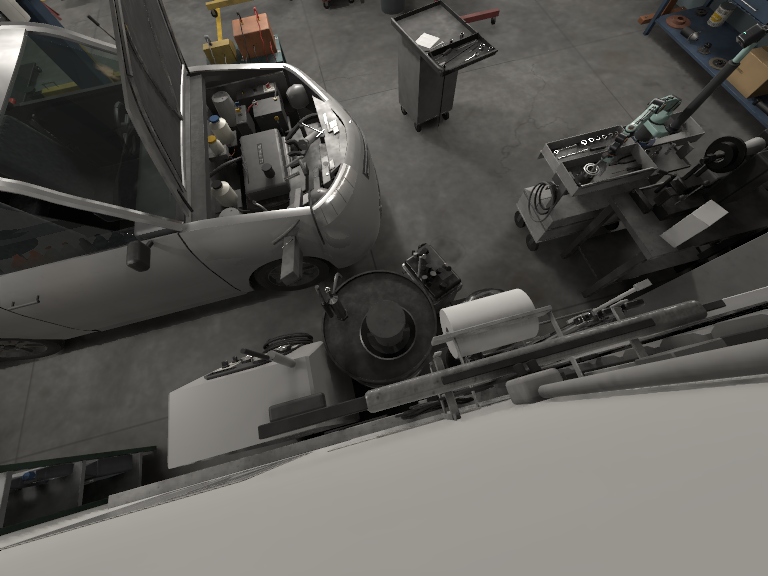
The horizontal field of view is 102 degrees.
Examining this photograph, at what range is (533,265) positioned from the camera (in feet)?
8.438

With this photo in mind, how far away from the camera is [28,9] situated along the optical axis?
9.304ft

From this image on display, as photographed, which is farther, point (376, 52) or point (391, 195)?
point (376, 52)

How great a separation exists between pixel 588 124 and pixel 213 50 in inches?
139.88

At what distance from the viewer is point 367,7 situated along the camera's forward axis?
13.552 ft

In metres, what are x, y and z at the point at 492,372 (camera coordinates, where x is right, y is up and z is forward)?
(0.200, -0.156, 0.569)

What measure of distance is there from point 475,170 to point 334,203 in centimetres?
170.8

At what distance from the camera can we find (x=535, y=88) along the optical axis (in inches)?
132.19

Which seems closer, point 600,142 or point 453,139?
point 600,142

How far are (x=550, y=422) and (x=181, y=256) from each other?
6.776 feet

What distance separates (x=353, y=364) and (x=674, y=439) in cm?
144.4

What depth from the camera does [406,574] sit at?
74mm

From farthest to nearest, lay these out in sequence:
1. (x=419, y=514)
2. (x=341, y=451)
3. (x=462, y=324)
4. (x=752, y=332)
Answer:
(x=462, y=324), (x=341, y=451), (x=752, y=332), (x=419, y=514)

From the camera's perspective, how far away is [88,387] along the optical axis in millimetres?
2412

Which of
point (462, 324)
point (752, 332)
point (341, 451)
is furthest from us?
point (462, 324)

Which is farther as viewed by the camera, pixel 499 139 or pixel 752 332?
pixel 499 139

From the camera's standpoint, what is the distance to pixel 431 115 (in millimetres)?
3075

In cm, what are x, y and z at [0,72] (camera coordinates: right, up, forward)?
(-195.7, 110.0, 157.2)

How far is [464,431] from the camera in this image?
1.132 feet

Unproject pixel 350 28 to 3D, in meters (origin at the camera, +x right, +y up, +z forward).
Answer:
(-0.433, 3.351, 3.976)

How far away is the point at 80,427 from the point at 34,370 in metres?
0.700

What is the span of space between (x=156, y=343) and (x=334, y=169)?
2.021 meters

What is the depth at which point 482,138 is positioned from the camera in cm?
313.3
